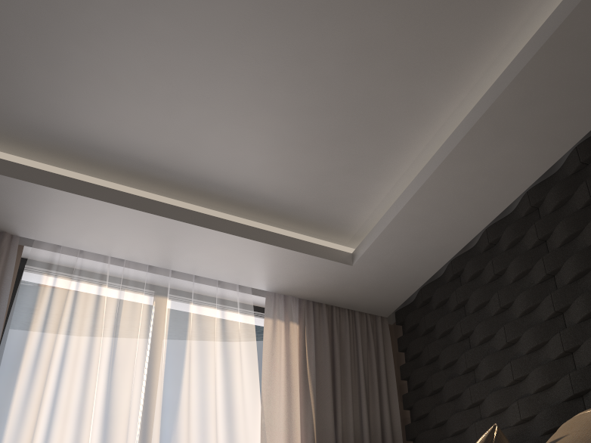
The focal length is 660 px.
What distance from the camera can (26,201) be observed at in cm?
352

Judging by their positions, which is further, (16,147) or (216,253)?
(216,253)

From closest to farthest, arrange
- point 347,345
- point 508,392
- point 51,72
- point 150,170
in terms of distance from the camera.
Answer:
point 51,72
point 508,392
point 150,170
point 347,345

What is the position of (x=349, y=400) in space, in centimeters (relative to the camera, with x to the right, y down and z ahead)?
(35, 115, 428)

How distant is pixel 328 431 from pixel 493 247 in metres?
1.51

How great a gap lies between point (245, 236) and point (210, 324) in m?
0.65

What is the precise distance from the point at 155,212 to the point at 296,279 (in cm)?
106

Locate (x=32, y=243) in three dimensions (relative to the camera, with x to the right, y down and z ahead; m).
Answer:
(-1.46, 0.12, 3.92)

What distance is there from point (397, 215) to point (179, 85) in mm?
1343

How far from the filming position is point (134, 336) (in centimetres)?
383

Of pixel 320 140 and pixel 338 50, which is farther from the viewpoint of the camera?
pixel 320 140

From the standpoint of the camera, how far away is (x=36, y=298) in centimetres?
371

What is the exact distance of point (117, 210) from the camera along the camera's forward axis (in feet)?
11.8

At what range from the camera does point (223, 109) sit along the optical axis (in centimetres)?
318

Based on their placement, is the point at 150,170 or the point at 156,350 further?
the point at 156,350

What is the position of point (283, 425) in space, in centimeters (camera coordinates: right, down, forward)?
(-7, 122, 401)

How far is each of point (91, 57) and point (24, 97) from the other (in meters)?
0.43

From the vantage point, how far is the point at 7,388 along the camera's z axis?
3.44 meters

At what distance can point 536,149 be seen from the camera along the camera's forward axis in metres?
3.12

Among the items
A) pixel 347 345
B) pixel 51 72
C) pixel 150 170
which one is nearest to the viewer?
pixel 51 72

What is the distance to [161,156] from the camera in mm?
3493

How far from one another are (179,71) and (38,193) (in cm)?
104

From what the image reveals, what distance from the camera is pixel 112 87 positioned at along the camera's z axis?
3.07m
